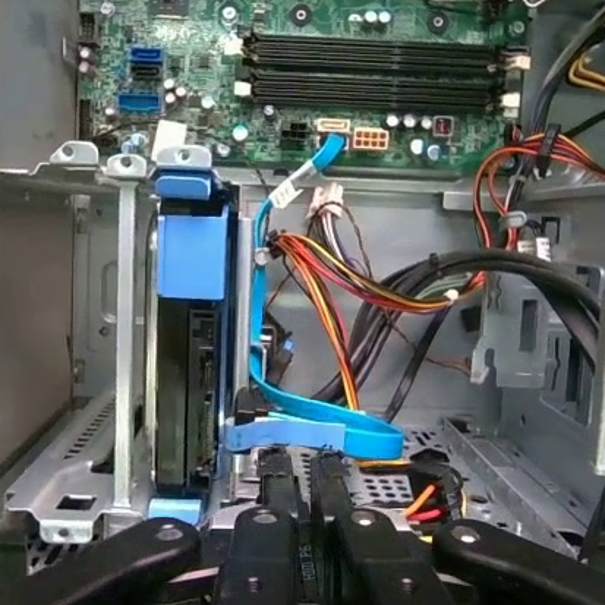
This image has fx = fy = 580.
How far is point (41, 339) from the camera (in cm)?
28.2
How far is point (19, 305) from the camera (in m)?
0.254
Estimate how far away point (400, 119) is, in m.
0.318
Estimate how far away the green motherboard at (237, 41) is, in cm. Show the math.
Physical size: about 24.3 cm
Edges: (79, 41), (525, 41)
Apparent size = 525 - 79 = 446 px
Distance from the camera = focal length * physical size / apparent size = 580 * 24.3 / 446 = 31.6 cm
